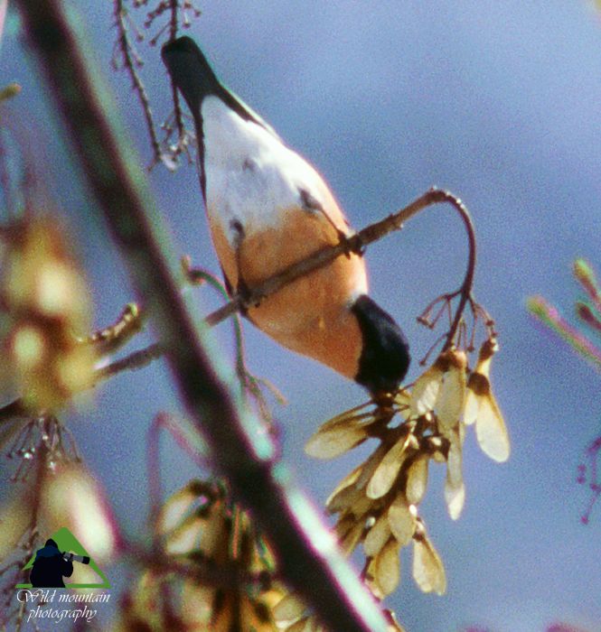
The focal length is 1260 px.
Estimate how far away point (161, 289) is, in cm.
18.7
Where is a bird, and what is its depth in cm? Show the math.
Position in the image: (283, 234)
Edges: (169, 41), (380, 394)
Span in pixels = sqrt((380 - 169)**2 + (394 - 41)**2) = 411 px
True span ~ 15.0 cm
Depth = focal length * true span / span in pixels = 1260 * 15.0 / 411 = 46.0 cm
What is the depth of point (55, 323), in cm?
21.9
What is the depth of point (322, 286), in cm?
45.7
